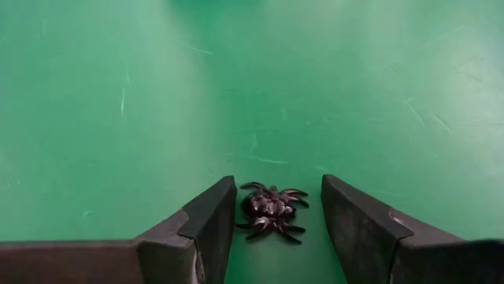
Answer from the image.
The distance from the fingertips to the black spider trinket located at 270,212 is 1.2 centimeters.
